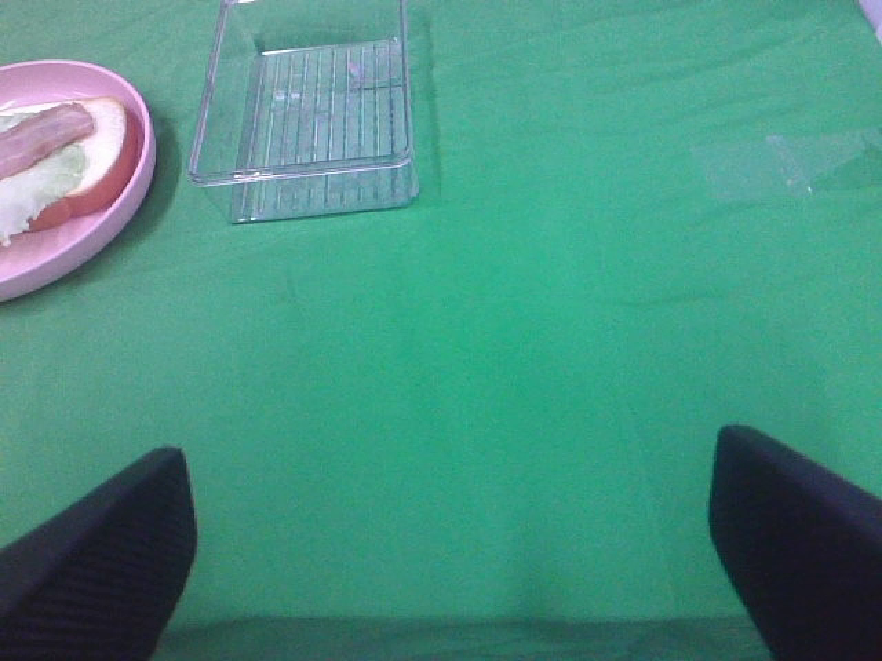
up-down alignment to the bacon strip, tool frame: Up 2 cm
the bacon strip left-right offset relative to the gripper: Left 24 cm
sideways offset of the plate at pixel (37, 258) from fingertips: Left 24 cm
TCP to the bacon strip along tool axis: 37 cm
